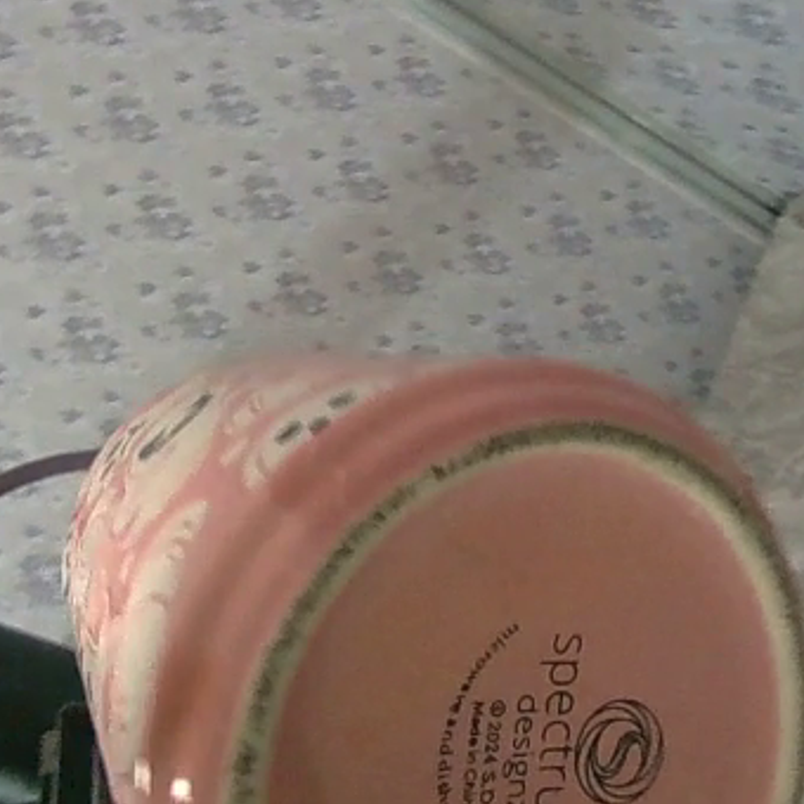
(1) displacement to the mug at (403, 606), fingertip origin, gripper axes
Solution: 0.3 cm to the left, 0.5 cm up and 0.0 cm back in the gripper frame.
